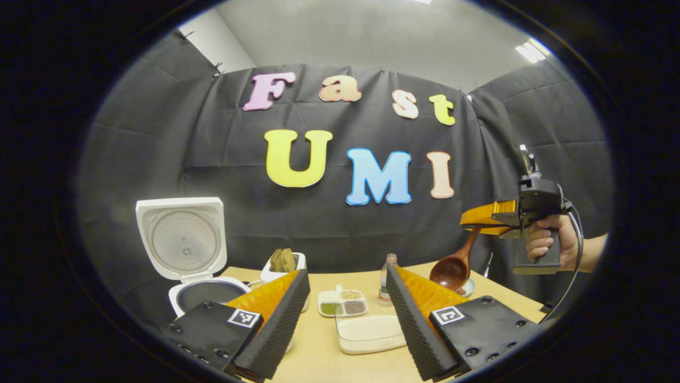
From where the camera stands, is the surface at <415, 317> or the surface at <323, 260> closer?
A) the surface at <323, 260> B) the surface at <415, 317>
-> B
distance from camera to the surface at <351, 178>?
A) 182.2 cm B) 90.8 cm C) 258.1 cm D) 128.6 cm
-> B
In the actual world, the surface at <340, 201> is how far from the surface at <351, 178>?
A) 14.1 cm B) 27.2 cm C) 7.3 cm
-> A
